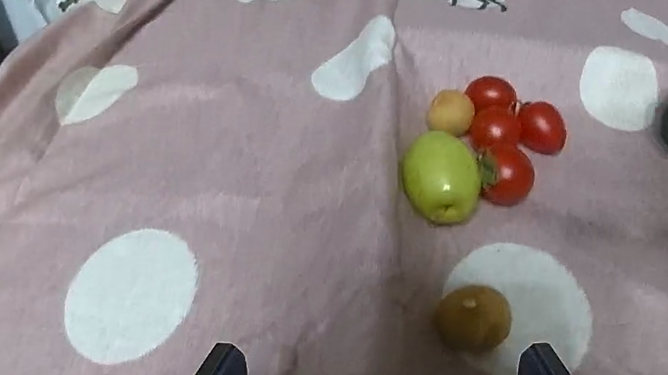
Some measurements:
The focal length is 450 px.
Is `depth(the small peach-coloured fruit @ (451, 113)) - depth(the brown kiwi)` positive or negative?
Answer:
Positive.
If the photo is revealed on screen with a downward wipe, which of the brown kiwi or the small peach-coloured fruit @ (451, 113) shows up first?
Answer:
The small peach-coloured fruit.
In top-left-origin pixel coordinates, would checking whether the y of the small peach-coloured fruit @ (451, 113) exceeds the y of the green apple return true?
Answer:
No.
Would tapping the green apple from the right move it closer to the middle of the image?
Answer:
Yes.
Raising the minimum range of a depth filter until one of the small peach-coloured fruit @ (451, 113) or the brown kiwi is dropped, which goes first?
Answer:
The brown kiwi.
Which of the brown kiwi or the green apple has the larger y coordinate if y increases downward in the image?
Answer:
The brown kiwi.
